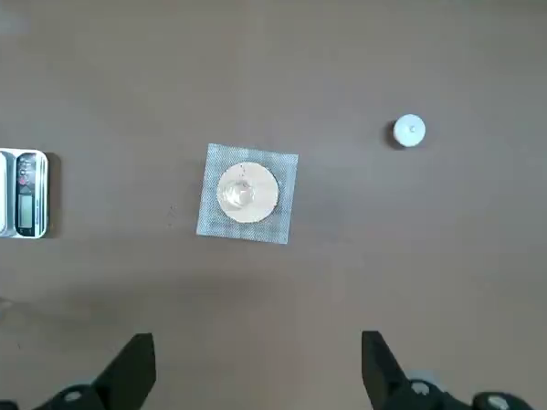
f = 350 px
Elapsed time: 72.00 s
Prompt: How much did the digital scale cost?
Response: Can't tell from the photo.

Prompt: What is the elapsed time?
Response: 72.00 s

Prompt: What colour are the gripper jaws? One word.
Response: Black

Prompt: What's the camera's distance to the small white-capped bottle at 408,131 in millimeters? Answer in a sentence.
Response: From the viewpoint of this photo, the small white-capped bottle at 408,131 is 575 millimeters away.

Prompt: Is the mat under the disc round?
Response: No, the mat under the disc is square.

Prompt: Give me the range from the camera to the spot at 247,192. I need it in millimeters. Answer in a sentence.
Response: As far as I can tell, the spot at 247,192 is 482 millimeters from the camera.

